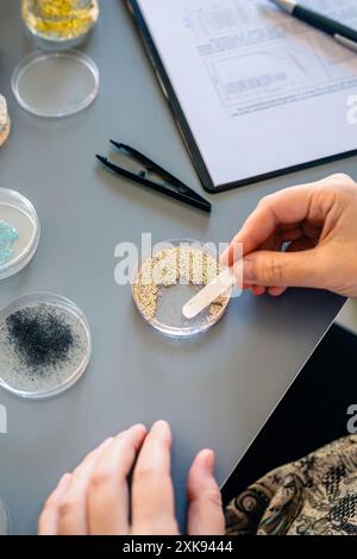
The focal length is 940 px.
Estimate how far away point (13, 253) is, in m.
0.848
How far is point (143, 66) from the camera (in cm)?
93.9
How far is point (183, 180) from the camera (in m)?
0.877
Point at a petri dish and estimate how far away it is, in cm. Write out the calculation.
Location: (177, 287)
Edge pixels: (175, 337), (180, 240)
Span in pixels = √((180 − 175)² + (337 − 240)²) = 97 px
Real span ≈ 8.6 cm
Depth = focal length × real span ÷ span in pixels = 940 × 8.6 ÷ 97 = 83.3 cm
